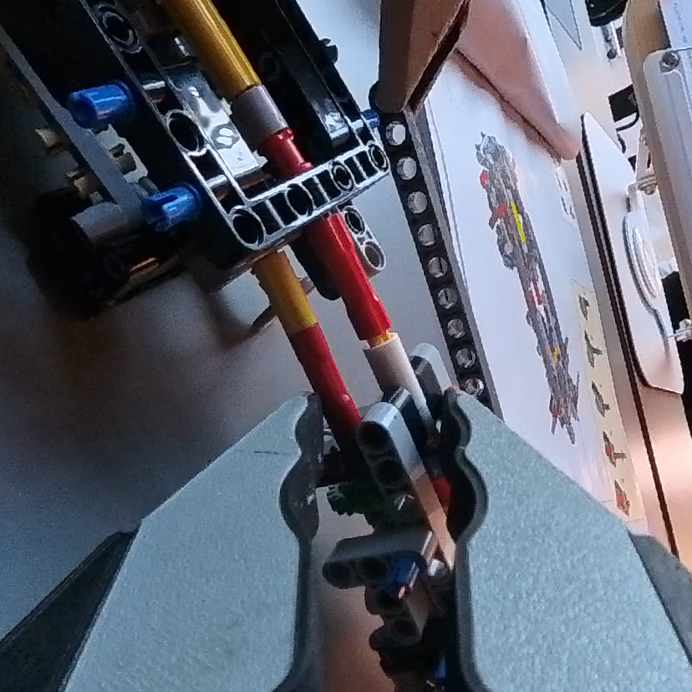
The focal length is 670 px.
[INFO] distance camera to point (430, 76): 171 mm
[INFO] deeper of point (516, 218) and point (123, 621): point (516, 218)
[INFO] spatial distance point (669, 209) to point (123, 621): 470 mm
[INFO] estimated depth of point (669, 209): 461 mm
